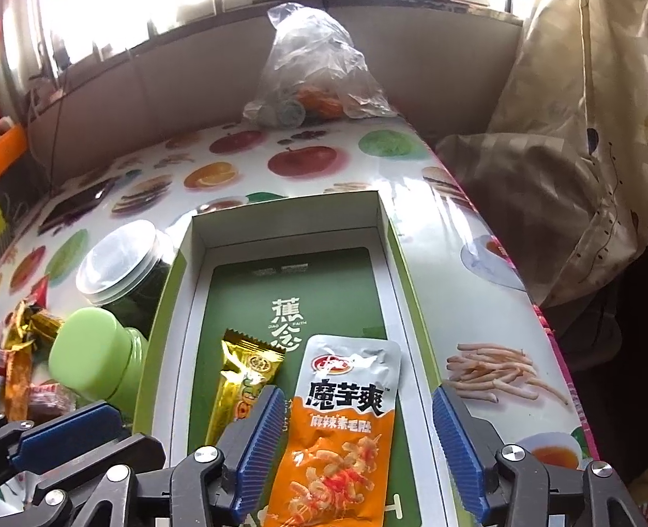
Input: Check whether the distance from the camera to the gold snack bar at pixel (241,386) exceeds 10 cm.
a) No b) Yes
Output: b
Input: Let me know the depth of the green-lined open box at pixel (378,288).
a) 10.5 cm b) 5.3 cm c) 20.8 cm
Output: c
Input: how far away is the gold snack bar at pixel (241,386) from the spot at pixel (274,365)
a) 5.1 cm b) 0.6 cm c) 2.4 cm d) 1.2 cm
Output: c
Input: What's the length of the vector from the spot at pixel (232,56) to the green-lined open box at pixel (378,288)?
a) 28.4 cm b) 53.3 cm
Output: b
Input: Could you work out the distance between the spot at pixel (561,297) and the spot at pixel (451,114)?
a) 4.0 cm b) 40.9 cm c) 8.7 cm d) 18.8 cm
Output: b
